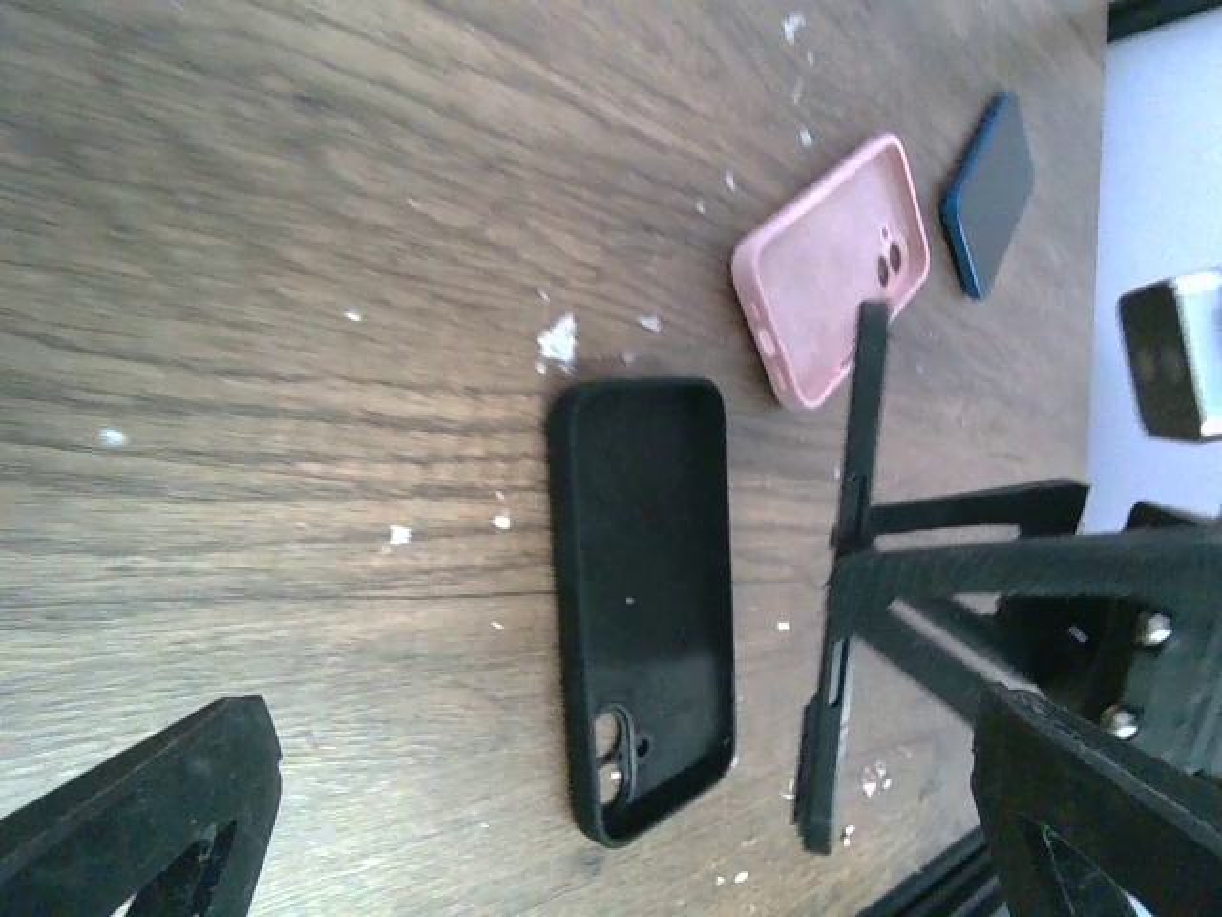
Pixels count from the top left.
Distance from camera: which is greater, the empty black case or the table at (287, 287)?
empty black case

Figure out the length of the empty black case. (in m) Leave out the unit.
0.153

